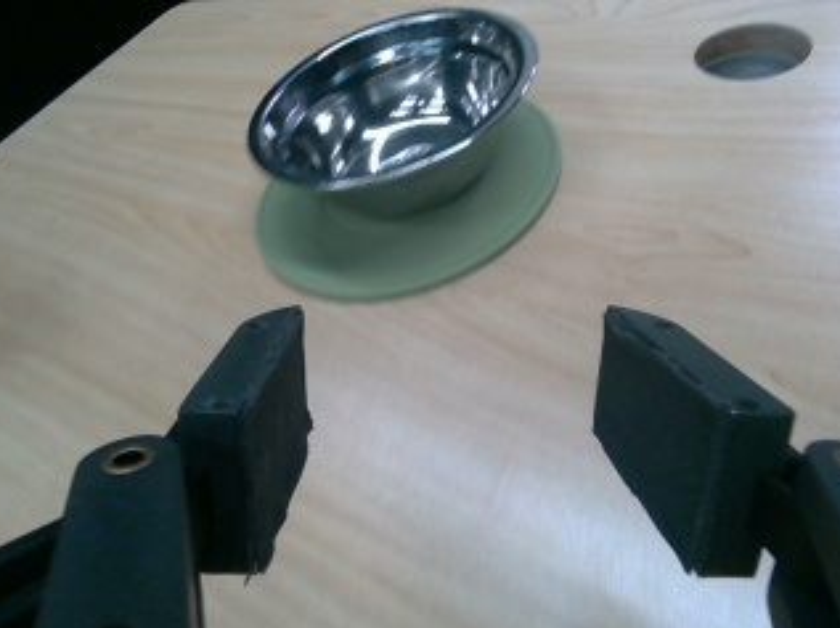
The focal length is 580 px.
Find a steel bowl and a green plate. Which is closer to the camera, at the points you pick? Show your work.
Steel bowl: at (377, 120), depth ≈ 31.8 cm
Green plate: at (351, 255), depth ≈ 27.1 cm
Comparison: 27.1 < 31.8
Answer: green plate
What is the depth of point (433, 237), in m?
0.26
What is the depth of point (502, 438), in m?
0.20
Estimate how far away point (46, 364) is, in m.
0.29
